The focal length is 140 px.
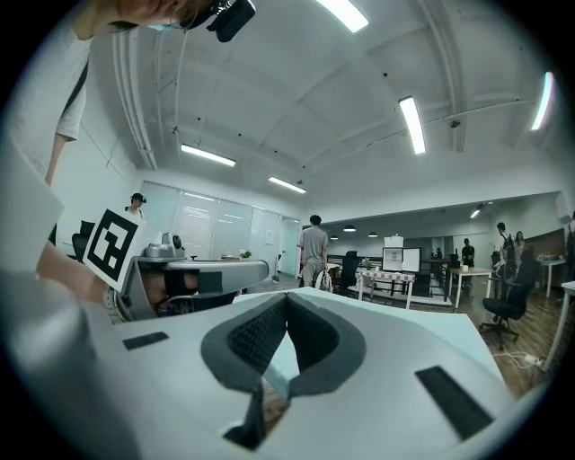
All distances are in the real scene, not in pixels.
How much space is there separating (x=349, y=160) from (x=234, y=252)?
4330 millimetres

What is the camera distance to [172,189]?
2940 millimetres

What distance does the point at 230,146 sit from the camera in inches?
125.34

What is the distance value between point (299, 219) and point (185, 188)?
164.48 inches

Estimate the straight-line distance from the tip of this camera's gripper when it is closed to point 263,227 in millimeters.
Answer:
4551

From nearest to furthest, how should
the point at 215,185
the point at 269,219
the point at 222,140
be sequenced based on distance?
the point at 222,140 < the point at 215,185 < the point at 269,219

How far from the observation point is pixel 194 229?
3.28 meters

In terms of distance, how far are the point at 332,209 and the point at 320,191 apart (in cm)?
96.1

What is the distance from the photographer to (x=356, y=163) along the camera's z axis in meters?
3.52

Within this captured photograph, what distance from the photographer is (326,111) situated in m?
2.13

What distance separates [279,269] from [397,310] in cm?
487.2

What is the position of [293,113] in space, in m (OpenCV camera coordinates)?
(0.140, -2.350, 2.281)

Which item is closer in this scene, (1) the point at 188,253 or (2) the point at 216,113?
(2) the point at 216,113

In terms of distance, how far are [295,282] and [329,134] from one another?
446.1 centimetres

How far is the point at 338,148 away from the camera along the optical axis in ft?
10.25

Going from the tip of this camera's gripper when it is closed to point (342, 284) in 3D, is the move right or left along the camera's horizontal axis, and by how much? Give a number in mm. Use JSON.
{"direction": "right", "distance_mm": 1252}

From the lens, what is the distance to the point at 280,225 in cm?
502.5

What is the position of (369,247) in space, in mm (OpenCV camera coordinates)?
(4205, 951, 6204)

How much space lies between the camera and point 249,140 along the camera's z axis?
312.4cm

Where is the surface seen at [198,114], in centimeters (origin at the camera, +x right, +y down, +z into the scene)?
(-197.9, -256.2, 217.5)

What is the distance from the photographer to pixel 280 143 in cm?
320.0

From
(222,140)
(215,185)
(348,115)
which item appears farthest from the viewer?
(215,185)

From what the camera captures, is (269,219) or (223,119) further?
(269,219)

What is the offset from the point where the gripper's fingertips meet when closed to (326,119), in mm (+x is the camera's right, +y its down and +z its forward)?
(845, -2328, 2223)

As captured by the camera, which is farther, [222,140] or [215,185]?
[215,185]

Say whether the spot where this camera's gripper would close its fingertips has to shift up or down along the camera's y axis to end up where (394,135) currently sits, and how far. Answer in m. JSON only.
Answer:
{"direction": "up", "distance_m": 1.580}

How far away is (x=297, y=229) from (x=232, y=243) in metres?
2.71
